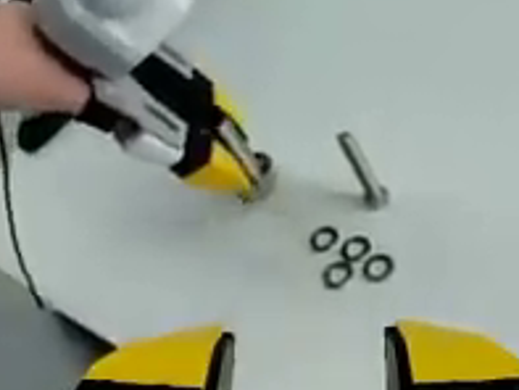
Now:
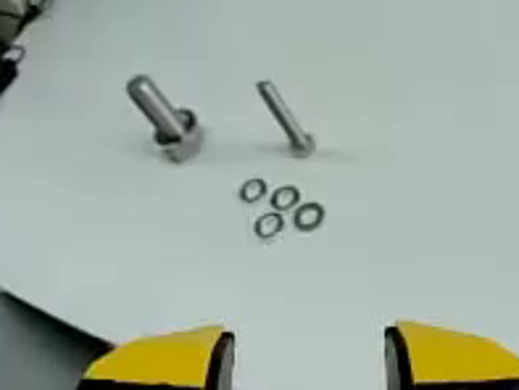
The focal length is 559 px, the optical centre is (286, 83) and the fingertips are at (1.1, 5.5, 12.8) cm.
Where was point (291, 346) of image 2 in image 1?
out of view
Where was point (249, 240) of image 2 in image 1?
[317, 288]
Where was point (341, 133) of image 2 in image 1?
[414, 187]
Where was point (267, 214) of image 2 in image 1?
[336, 264]
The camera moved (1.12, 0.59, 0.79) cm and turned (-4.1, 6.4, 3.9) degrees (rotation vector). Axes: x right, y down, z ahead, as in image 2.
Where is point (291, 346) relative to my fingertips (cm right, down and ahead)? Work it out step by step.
In image 1: out of view, so can't triangulate
Depth ≈ 26.2 cm
Right of the camera ≈ 0.3 cm
Down from the camera ≈ 13.4 cm
From the fingertips = (right, down, depth) − fingertips = (0.3, 13.4, 26.2) − (1.1, 5.5, 12.8) = (-0.8, 7.9, 13.4) cm
Between the fingers? no
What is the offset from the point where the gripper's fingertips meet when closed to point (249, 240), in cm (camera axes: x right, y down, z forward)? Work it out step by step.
In image 1: (317, 288)
Lens distortion: too large to triangulate
Depth ≈ 32.2 cm
Right of the camera ≈ -2.2 cm
Down from the camera ≈ 9.3 cm
From the fingertips = (right, down, depth) − fingertips = (-2.2, 9.3, 32.2) − (1.1, 5.5, 12.8) = (-3.3, 3.8, 19.4) cm
Between the fingers? no
